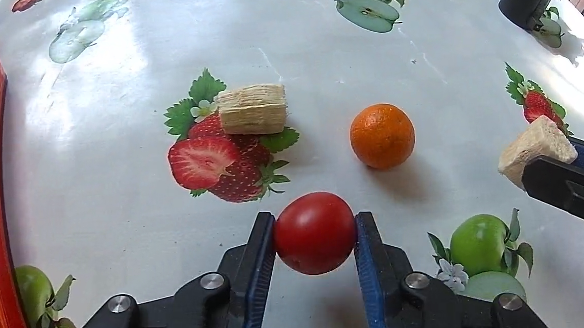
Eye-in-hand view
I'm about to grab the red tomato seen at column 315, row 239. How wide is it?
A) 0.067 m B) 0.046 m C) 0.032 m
C)

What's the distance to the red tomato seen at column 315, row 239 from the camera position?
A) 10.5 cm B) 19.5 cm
A)

